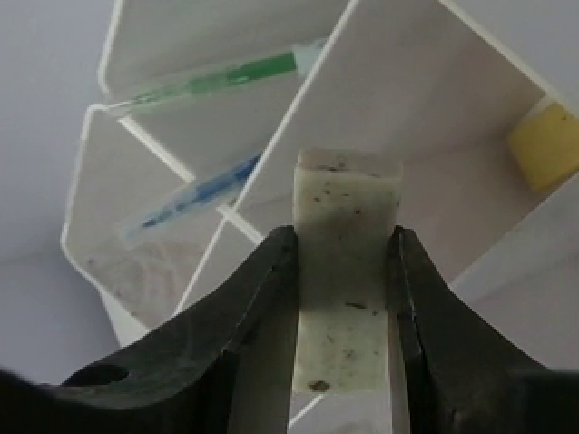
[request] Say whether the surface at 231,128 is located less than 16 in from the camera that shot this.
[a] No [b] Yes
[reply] b
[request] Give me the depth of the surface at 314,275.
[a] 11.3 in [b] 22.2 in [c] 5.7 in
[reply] c
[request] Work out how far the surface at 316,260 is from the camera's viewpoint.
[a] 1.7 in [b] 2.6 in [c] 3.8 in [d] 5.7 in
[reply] d
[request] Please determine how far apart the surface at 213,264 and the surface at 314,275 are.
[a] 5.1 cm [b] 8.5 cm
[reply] b
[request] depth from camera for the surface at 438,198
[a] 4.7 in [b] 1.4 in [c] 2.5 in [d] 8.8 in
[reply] d
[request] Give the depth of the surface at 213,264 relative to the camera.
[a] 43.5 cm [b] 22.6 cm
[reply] b
